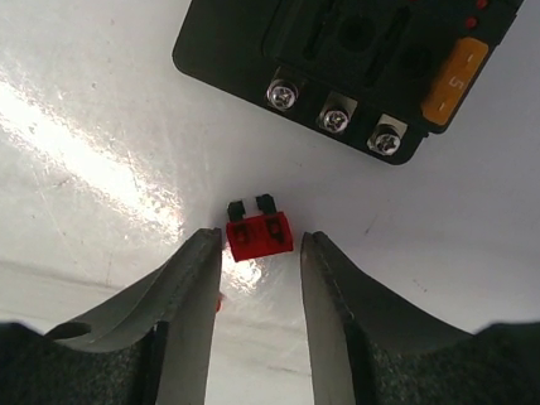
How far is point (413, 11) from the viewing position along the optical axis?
0.106m

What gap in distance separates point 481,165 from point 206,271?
0.277 ft

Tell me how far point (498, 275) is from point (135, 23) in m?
0.131

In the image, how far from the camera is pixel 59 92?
134 millimetres

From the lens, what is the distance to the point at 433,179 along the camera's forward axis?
0.144 metres

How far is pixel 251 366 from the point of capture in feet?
0.567

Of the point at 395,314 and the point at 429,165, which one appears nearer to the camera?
the point at 395,314

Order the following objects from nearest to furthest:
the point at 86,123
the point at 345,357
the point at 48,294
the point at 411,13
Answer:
the point at 345,357
the point at 411,13
the point at 86,123
the point at 48,294

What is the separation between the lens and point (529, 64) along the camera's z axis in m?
0.130

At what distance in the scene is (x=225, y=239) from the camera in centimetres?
15.2

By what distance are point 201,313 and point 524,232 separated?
10.3 centimetres

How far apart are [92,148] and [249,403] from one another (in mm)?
105

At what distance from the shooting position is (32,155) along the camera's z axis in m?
0.142

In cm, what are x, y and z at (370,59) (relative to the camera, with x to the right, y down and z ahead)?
(2.3, -3.2, 11.0)

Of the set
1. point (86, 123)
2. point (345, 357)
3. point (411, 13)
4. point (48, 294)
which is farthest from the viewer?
point (48, 294)

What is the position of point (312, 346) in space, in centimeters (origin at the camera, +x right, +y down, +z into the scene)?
(1.0, 3.5, 12.2)

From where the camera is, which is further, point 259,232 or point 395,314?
point 259,232

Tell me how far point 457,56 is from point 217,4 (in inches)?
2.29

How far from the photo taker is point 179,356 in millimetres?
81

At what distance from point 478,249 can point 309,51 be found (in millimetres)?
85

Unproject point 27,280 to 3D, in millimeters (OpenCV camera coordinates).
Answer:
(-78, 25, 159)

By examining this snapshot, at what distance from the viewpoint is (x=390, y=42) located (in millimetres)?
109

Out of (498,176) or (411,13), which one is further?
(498,176)
